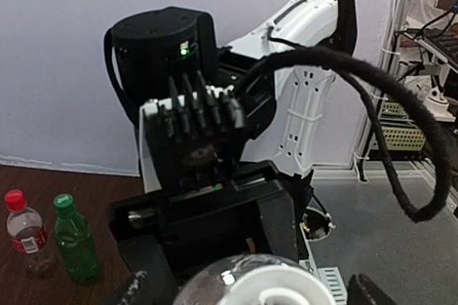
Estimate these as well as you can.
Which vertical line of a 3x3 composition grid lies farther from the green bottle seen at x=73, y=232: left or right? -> Right.
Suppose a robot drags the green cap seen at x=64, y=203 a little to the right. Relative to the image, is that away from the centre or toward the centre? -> Toward the centre.
